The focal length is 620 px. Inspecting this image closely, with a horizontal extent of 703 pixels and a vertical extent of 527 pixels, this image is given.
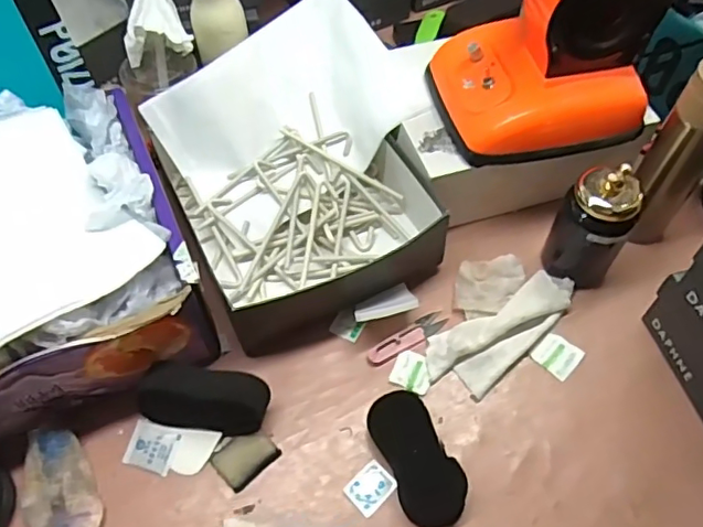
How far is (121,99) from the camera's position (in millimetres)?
687

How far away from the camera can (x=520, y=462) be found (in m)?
0.615

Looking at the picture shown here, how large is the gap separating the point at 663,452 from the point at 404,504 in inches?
10.59

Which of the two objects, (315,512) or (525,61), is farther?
(525,61)

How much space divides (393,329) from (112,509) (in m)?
0.337

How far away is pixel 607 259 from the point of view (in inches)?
27.05

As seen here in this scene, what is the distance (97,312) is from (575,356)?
0.492 meters

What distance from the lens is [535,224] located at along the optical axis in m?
0.785

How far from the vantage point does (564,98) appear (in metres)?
0.641

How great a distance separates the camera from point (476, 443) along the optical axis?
624 mm

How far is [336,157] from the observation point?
76.5 centimetres

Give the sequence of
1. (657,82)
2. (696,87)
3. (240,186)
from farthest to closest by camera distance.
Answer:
(657,82)
(240,186)
(696,87)

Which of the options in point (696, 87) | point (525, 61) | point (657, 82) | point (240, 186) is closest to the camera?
point (696, 87)

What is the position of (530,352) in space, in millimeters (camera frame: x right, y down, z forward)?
(196, 97, 676)

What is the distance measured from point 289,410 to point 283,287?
0.150 meters

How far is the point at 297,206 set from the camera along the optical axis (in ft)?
2.431

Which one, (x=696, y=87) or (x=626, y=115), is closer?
(x=696, y=87)

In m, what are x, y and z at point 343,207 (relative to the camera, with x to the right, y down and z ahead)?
(-0.009, -0.067, 0.743)

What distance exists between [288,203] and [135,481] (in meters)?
0.344

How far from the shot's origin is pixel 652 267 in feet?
2.388

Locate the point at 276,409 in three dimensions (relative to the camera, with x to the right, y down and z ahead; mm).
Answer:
(-78, 153, 643)

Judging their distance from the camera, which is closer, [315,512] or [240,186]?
[315,512]

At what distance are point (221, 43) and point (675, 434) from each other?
0.676 metres
